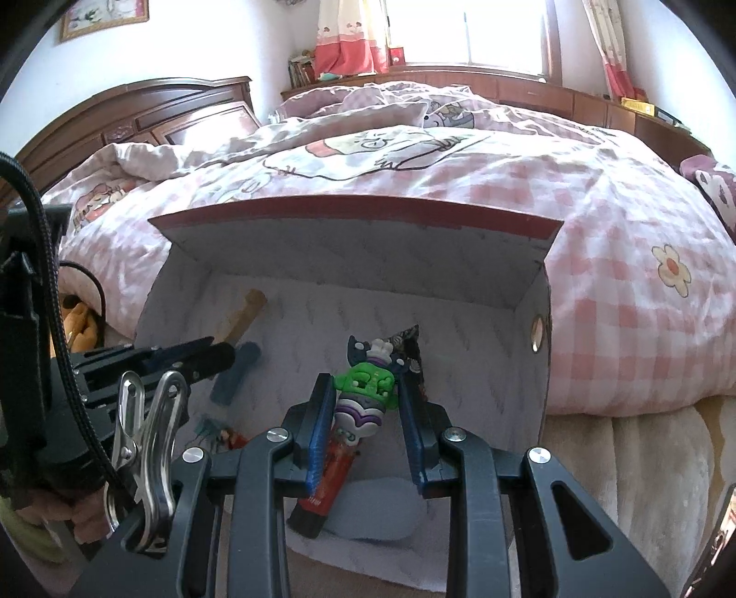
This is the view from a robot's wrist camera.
How far is the point at [161, 250] located from the point at [533, 367] (centimeters)? Leave out the unit.
38.9
Which is closer to the camera if you compare the point at [323, 198] and the point at [204, 467]?
point at [204, 467]
Would you say the point at [533, 367] or the point at [161, 250] is farther from the camera?
point at [161, 250]
In this picture, how far from the camera is the point at [360, 492] (centimeters)? Leave out the unit.
13.8
Need depth of the point at [345, 321] from the camera. (in centimeters) Leave out the unit.
19.4
Could you check if the point at [597, 350] is closer to the camera than 8 cm?
Nope
